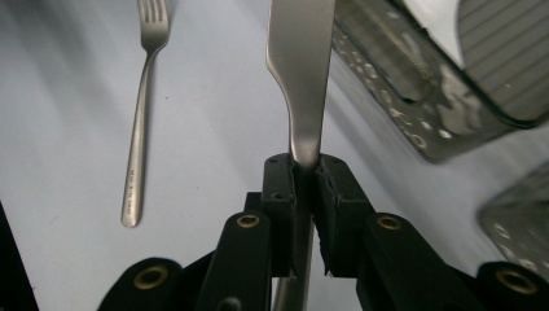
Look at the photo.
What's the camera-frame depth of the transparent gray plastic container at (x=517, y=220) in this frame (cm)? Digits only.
13.1
